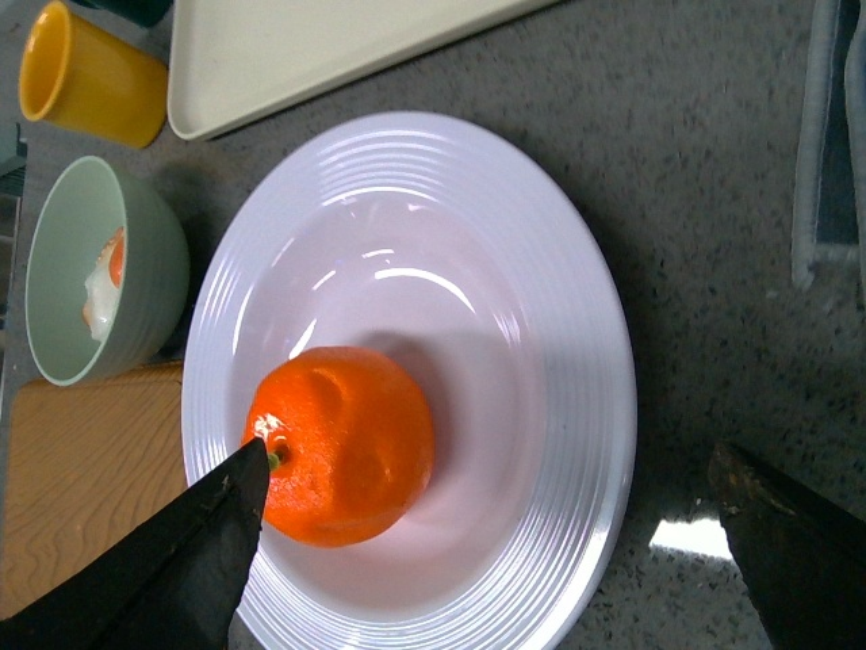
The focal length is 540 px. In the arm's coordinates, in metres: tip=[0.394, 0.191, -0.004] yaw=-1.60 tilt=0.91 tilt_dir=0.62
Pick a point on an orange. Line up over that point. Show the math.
Orange: pixel (341, 416)
Where the gripper would land: (600, 441)
Offset right in the image ≈ -0.076 m
Offset up in the image ≈ 0.006 m
Image right, in the arm's axes = (cos(yaw), sin(yaw)) = (cos(-1.60), sin(-1.60)) = (-0.029, -1.000)
Image up, in the arm's axes = (-sin(yaw), cos(yaw)) = (1.000, -0.029)
Move = offset right × image right + offset up × image up = -0.076 × (-0.029, -1.000) + 0.006 × (1.000, -0.029) = (0.008, 0.076) m
New position = tip + move = (0.394, 0.191) + (0.008, 0.076) = (0.402, 0.267) m
Distance to move = √(0.008² + 0.076²) = 0.076 m
Lined up before moving (within 0.02 m)? 0.076 ≥ 0.02, so no
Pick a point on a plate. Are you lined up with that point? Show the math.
Plate: pixel (407, 236)
Where the gripper would land: (600, 441)
Offset right in the image ≈ -0.081 m
Offset up in the image ≈ 0.079 m
Image right, in the arm's axes = (cos(yaw), sin(yaw)) = (cos(-1.60), sin(-1.60)) = (-0.029, -1.000)
Image up, in the arm's axes = (-sin(yaw), cos(yaw)) = (1.000, -0.029)
Move = offset right × image right + offset up × image up = -0.081 × (-0.029, -1.000) + 0.079 × (1.000, -0.029) = (0.081, 0.079) m
New position = tip + move = (0.394, 0.191) + (0.081, 0.079) = (0.475, 0.270) m
Distance to move = √(0.081² + 0.079²) = 0.113 m
Lined up (within 0.02 m)? 0.113 ≥ 0.02, so no
